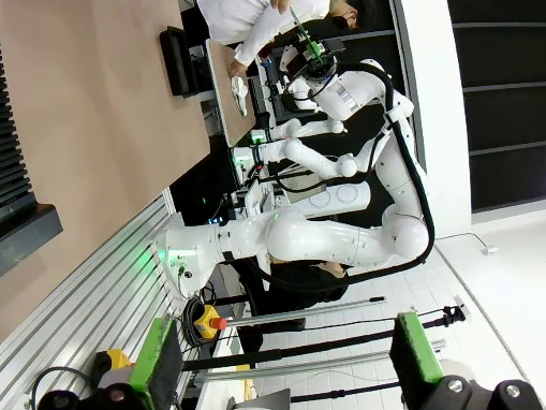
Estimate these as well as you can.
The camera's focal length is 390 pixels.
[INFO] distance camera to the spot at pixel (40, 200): 0.39m
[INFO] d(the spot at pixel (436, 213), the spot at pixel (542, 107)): 2.27m
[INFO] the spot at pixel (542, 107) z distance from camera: 4.47m
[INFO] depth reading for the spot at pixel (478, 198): 4.98m
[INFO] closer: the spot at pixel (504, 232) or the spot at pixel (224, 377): The spot at pixel (224, 377)
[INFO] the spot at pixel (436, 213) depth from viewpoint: 4.82m
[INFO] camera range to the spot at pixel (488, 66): 4.36m
